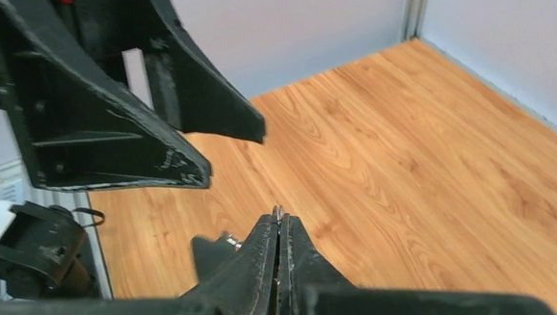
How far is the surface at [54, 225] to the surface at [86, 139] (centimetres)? 30.1
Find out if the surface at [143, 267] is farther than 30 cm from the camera yes
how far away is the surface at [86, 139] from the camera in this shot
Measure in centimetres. 18.2
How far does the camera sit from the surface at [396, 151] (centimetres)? 65.8
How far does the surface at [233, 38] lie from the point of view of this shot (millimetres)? 748
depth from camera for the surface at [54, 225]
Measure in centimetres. 43.0
